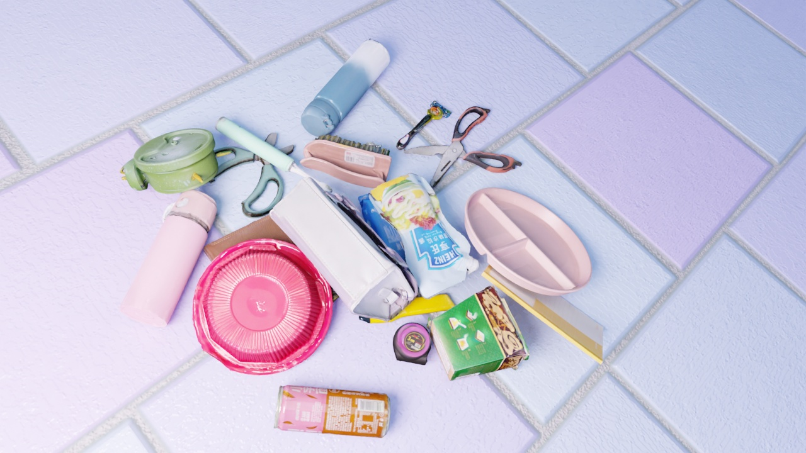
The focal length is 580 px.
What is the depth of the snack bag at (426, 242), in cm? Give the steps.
Edges: (384, 182), (454, 285)
Real span across the line of sight ≈ 18.9 cm
Span in pixels = √((454 - 384)² + (285 - 182)²) = 125 px
Distance = focal length × real span / span in pixels = 580 × 18.9 / 125 = 87.7 cm
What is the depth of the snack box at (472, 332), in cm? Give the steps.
Edges: (480, 290), (514, 368)
Real span across the line of sight ≈ 12.2 cm
Span in pixels = √((514 - 480)² + (368 - 290)²) = 85 px
Distance = focal length × real span / span in pixels = 580 × 12.2 / 85 = 83.2 cm
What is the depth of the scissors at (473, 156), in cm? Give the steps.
Edges: (413, 153), (487, 108)
Real span across the line of sight ≈ 15.8 cm
Span in pixels = √((487 - 413)² + (153 - 108)²) = 87 px
Distance = focal length × real span / span in pixels = 580 × 15.8 / 87 = 105.3 cm
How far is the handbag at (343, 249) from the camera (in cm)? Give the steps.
Edges: (286, 194), (400, 311)
Real span across the line of sight ≈ 23.2 cm
Span in pixels = √((400 - 286)² + (311 - 194)²) = 163 px
Distance = focal length × real span / span in pixels = 580 × 23.2 / 163 = 82.6 cm
